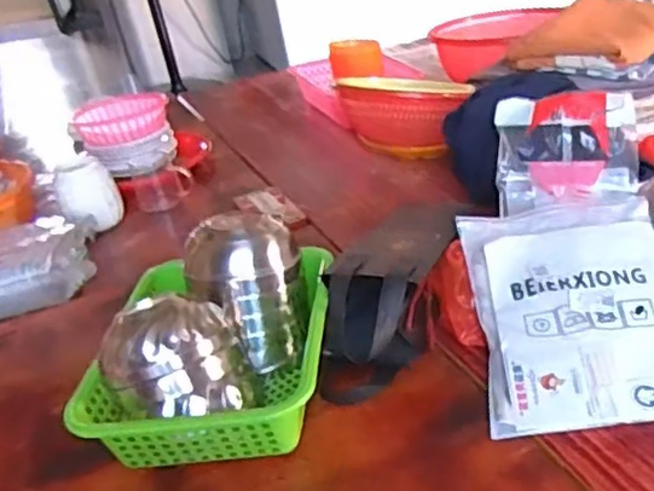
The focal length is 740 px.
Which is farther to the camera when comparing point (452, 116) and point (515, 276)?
point (452, 116)

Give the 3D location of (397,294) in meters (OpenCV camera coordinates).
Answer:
(0.072, 0.050, 0.753)

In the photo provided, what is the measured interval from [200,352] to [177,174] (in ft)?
2.162

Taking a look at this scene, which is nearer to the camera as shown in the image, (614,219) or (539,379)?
(539,379)

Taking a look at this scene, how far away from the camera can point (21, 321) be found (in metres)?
1.032

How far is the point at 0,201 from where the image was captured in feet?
4.302

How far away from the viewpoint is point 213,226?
2.612 ft

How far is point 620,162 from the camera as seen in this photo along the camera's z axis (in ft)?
2.924

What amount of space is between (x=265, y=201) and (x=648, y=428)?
74.2 cm

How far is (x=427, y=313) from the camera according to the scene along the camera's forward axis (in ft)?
2.724

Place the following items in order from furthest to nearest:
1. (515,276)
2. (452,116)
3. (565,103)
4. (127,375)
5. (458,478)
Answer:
(452,116)
(565,103)
(515,276)
(127,375)
(458,478)

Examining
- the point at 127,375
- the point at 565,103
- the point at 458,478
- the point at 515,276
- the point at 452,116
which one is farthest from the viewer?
the point at 452,116

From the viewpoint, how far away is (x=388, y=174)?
1300mm

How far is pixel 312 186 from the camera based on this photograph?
4.269 feet

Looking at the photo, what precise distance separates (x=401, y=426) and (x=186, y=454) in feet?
0.655

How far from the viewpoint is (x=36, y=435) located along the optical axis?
0.820 m

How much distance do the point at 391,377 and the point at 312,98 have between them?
992 mm

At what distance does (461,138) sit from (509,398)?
48.7cm

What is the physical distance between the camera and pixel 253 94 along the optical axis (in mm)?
1827

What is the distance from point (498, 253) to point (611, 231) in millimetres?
133

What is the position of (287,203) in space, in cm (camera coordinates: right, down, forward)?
(-5.9, -6.5, 120.8)

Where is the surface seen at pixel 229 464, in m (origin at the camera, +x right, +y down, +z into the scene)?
(-0.089, 0.204, 0.698)

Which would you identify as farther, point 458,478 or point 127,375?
point 127,375
